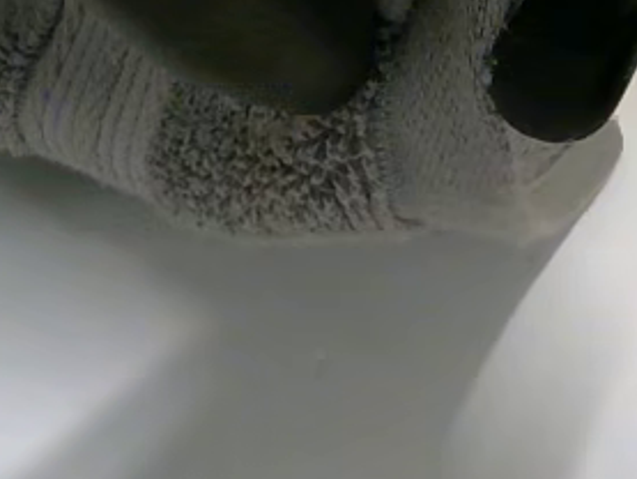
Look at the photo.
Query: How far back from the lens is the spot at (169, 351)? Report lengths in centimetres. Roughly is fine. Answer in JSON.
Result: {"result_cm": 22}
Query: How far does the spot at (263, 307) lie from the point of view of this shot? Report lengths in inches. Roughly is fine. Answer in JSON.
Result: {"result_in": 9}
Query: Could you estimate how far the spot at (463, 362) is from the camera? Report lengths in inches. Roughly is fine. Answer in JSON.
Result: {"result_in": 10}
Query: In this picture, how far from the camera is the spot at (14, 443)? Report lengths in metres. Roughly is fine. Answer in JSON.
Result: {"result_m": 0.18}
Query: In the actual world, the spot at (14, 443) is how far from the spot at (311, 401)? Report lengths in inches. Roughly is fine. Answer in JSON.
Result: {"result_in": 3}
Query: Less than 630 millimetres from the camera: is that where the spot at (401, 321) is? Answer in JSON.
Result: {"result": true}
